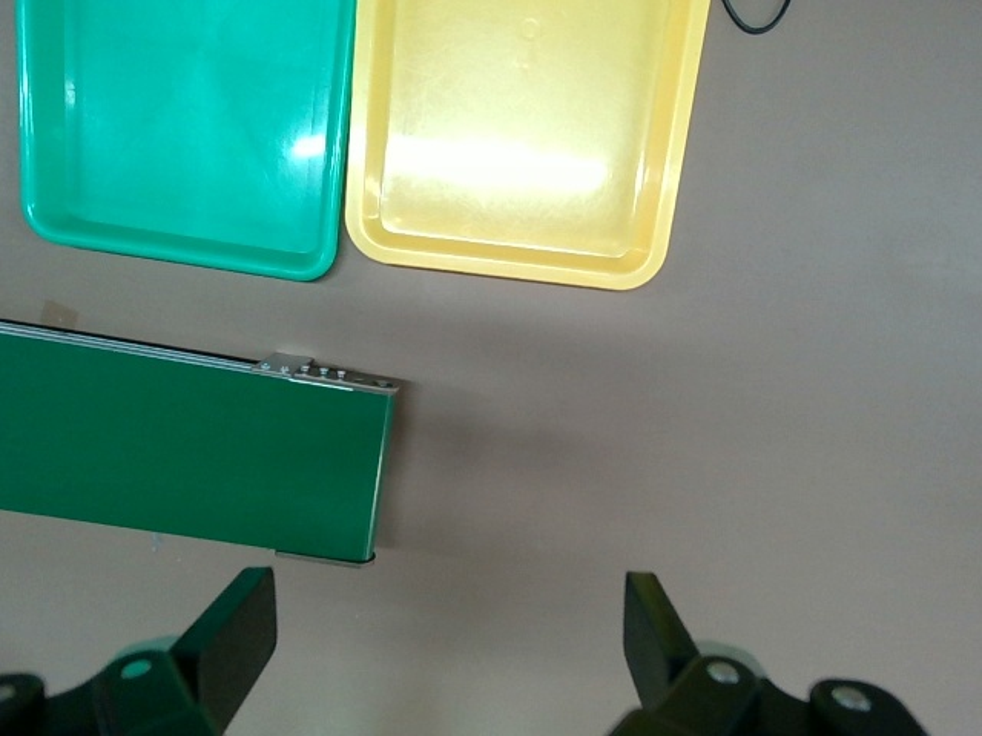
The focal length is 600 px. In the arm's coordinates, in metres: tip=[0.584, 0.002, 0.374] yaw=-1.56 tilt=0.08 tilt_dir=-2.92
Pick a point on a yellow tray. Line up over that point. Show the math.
Yellow tray: pixel (531, 140)
Spot straight below the gripper: (471, 355)
Error right in the picture ≈ 0.054 m
Error up in the picture ≈ 0.182 m
Picture right, in the arm's axes = (cos(yaw), sin(yaw)) = (cos(-1.56), sin(-1.56)) = (0.011, -1.000)
Picture up, in the arm's axes = (-sin(yaw), cos(yaw)) = (1.000, 0.011)
Move = error right × picture right + error up × picture up = 0.054 × (0.011, -1.000) + 0.182 × (1.000, 0.011) = (0.183, -0.052) m
New position = tip + move = (0.584, 0.002) + (0.183, -0.052) = (0.767, -0.050) m
Distance to move = √(0.183² + (-0.052)²) = 0.190 m
Lined up already (within 0.02 m)? 0.190 ≥ 0.02, so no
